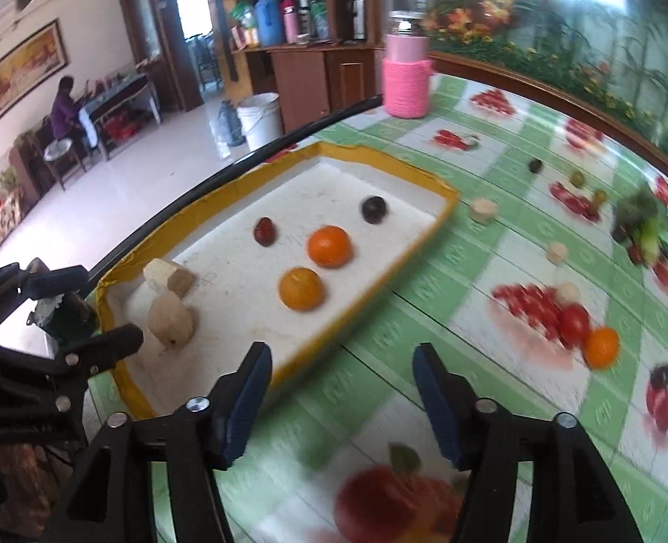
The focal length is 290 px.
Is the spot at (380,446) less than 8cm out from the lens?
No.
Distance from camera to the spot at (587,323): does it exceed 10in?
No.
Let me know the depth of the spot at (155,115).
280.1cm.
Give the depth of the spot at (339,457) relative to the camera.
15.2cm.
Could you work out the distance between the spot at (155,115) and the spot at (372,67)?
309.5cm.
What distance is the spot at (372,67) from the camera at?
117.3cm.
